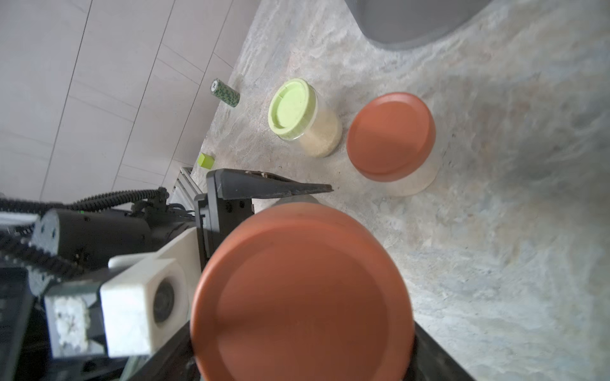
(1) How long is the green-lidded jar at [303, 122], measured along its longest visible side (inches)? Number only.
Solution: 5.0
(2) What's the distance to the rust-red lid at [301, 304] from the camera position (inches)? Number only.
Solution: 3.0
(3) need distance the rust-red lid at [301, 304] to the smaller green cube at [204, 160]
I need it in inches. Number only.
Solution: 24.3
